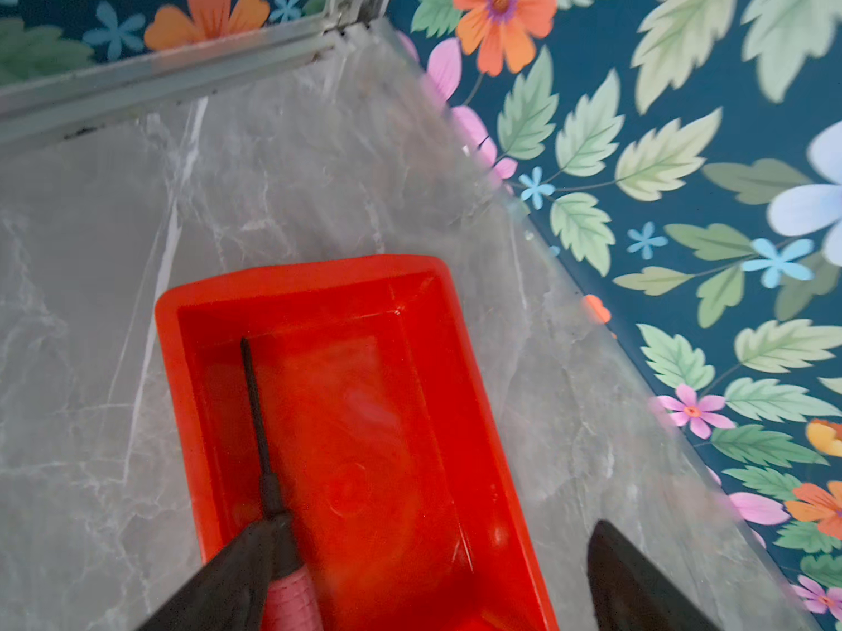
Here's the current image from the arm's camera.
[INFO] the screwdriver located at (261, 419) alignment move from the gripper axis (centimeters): 9.0 left, then 3.5 down
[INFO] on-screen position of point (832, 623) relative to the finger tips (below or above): below
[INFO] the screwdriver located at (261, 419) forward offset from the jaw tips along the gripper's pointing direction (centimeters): 8.5
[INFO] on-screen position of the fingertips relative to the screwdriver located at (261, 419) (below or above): below
